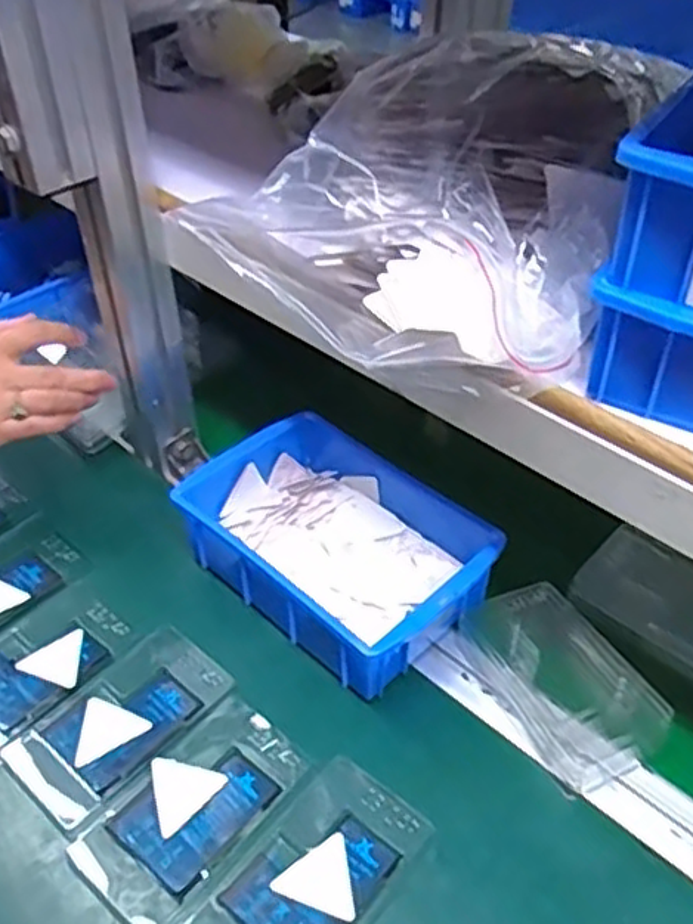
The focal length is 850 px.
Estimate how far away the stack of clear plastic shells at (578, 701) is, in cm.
54.7
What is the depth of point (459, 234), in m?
0.395
